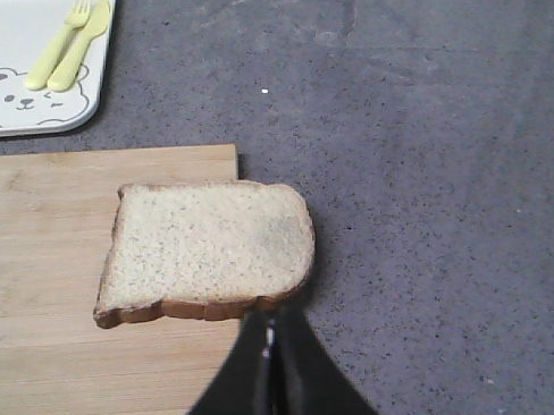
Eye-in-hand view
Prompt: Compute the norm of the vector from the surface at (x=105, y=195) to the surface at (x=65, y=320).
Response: It comes to 10.7 cm.

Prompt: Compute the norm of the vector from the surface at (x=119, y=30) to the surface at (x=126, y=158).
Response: It comes to 22.2 cm.

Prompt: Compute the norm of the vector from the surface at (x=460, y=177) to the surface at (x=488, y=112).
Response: It comes to 9.1 cm.

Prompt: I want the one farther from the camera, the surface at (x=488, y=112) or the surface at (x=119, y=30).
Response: The surface at (x=119, y=30) is further.

